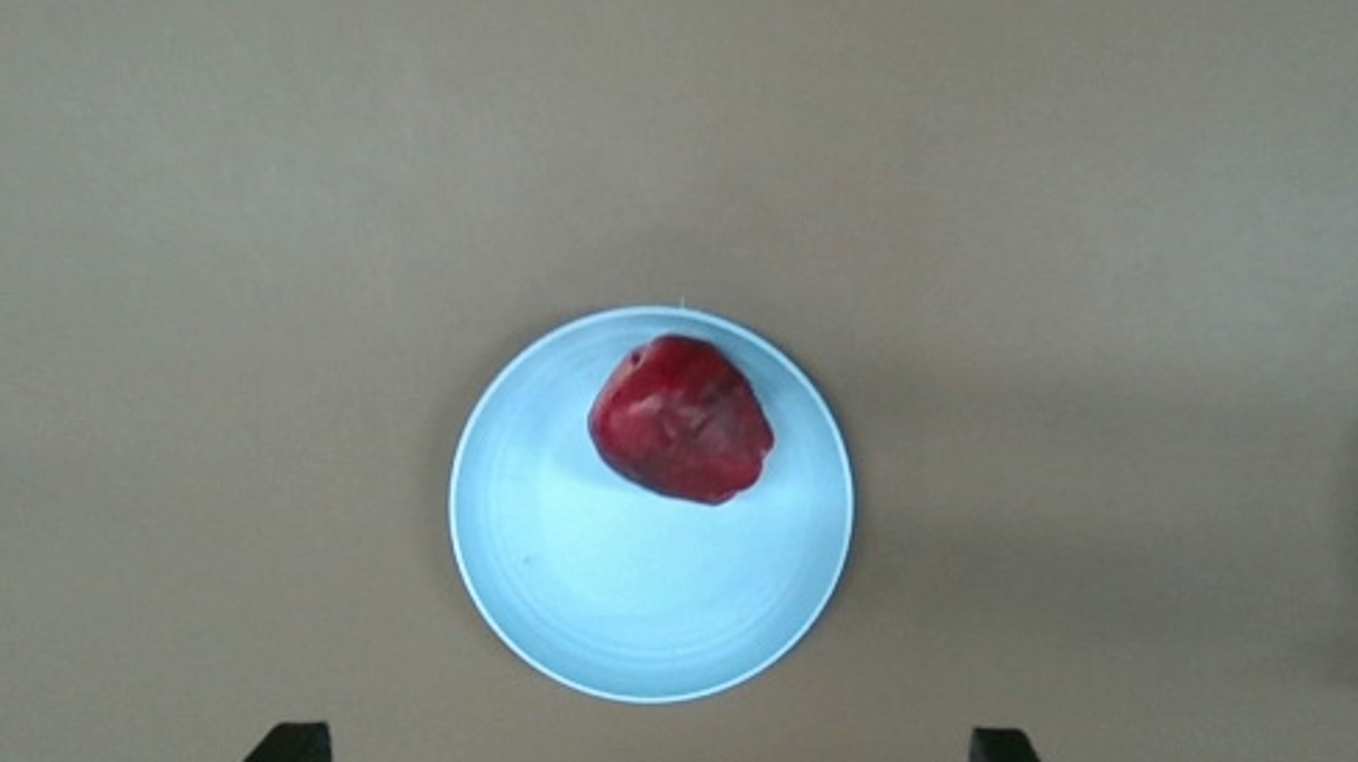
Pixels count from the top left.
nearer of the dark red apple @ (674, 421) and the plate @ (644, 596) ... The dark red apple.
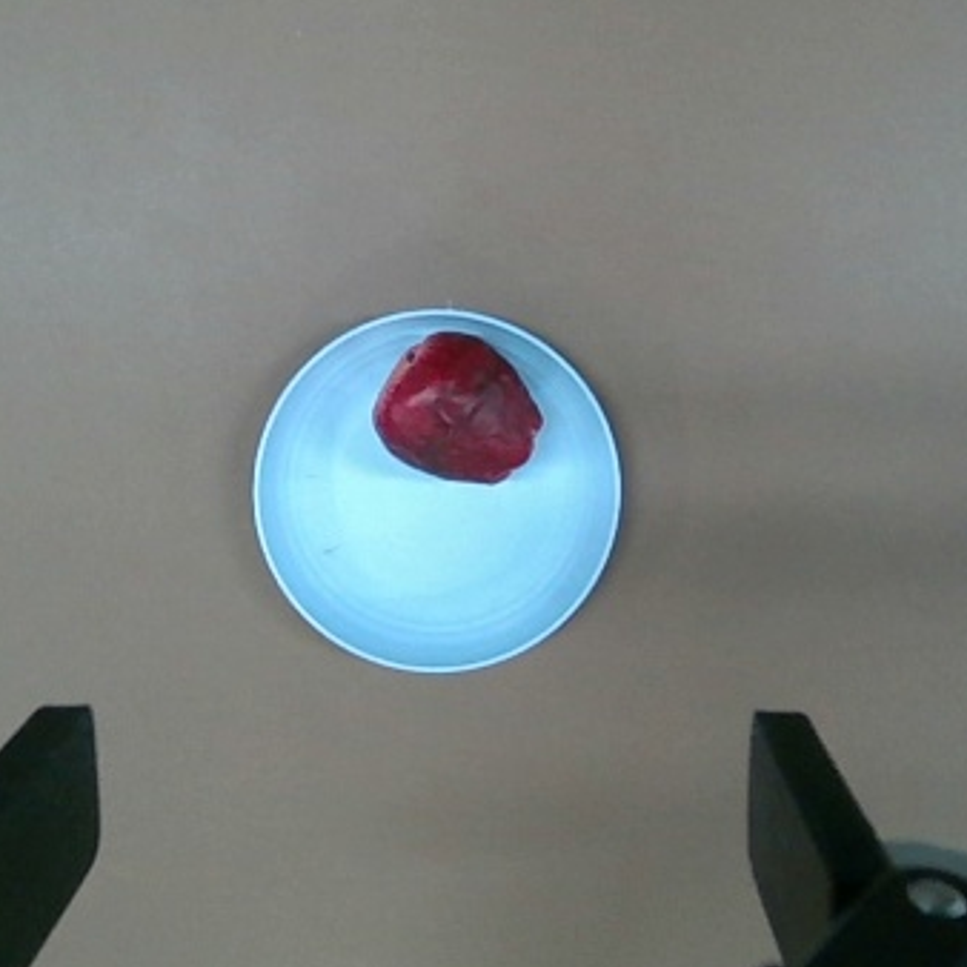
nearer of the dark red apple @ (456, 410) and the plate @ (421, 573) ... The dark red apple.
